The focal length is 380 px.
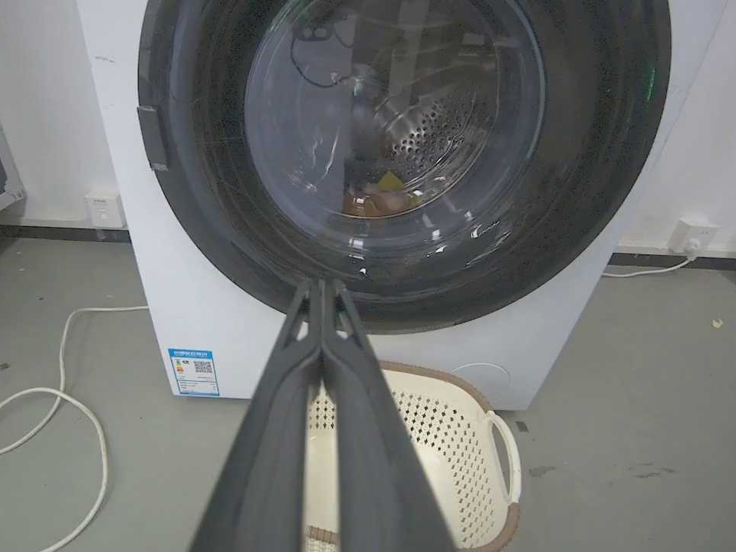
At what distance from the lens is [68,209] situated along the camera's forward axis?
97.5 cm

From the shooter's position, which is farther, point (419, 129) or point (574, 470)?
point (574, 470)

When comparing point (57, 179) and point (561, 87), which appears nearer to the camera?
point (561, 87)

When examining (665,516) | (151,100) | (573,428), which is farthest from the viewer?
(573,428)

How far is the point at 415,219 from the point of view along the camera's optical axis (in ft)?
1.591

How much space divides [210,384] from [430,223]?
0.433m

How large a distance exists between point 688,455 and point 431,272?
23.82 inches

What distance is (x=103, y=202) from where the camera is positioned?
0.947m

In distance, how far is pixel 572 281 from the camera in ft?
1.711

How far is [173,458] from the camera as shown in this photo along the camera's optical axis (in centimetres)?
55.2

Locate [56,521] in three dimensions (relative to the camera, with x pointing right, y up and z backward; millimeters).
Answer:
(-423, -338, -456)

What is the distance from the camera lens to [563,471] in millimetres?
629

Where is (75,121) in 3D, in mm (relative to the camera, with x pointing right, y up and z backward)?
(-739, 393, -849)

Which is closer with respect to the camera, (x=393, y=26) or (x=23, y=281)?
(x=393, y=26)

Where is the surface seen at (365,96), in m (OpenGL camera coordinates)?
(-0.003, 0.196, -0.407)

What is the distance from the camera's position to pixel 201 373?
0.581 m

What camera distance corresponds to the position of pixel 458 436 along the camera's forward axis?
0.571 meters

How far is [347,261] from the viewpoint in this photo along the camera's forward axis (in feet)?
1.528

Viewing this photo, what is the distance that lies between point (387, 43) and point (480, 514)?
0.554 meters

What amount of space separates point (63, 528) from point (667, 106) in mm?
885

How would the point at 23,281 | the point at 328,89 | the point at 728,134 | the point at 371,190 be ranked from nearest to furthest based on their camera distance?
the point at 328,89
the point at 371,190
the point at 23,281
the point at 728,134

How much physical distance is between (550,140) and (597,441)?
55.3 centimetres

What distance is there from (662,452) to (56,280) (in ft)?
4.418
